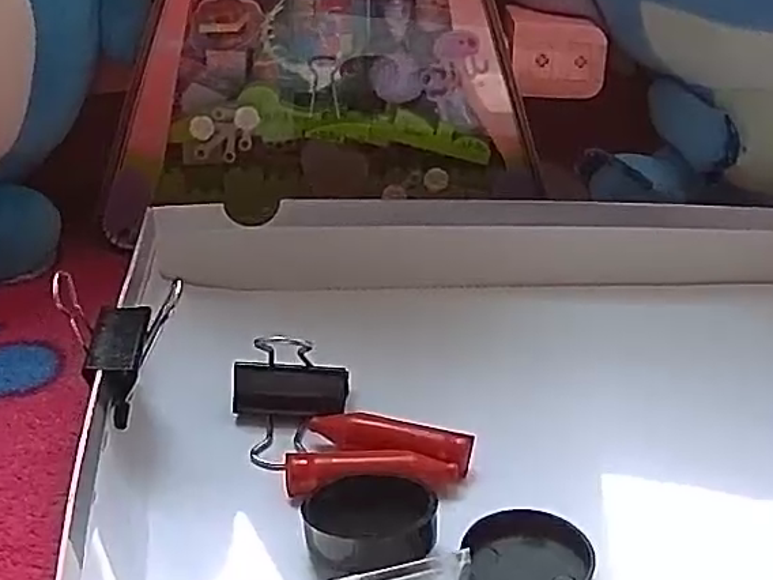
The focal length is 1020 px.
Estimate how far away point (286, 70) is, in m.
0.38
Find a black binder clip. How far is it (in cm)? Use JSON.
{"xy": [276, 392], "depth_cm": 28.9}
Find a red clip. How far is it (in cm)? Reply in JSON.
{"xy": [344, 429], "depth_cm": 28.1}
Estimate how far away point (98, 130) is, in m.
0.38
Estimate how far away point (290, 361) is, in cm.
32.1
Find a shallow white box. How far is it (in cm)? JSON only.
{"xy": [632, 361], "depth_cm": 34.0}
